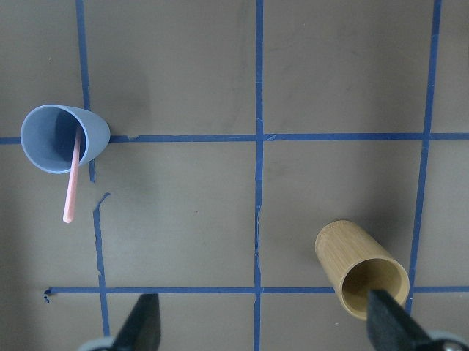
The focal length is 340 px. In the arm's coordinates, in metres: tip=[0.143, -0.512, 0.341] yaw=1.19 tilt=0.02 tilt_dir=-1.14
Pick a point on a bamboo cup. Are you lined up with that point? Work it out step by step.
Bamboo cup: at (350, 261)
Going straight down, the gripper lands at: (248, 185)
Offset right in the picture: about 0.116 m
Offset up in the picture: about -0.074 m
Picture right, in the arm's axes = (cos(yaw), sin(yaw)) = (cos(1.19), sin(1.19)) = (0.372, 0.928)
Picture up, in the arm's axes = (-sin(yaw), cos(yaw)) = (-0.928, 0.372)
Move = offset right * picture right + offset up * picture up = 0.116 * (0.372, 0.928) + (-0.074) * (-0.928, 0.372) = (0.112, 0.080) m
Target = tip + move = (0.143, -0.512) + (0.112, 0.080) = (0.255, -0.432) m
Length of the move = sqrt(0.112^2 + 0.080^2) = 0.138 m
Lined up (within 0.02 m)? 0.138 >= 0.02, so no
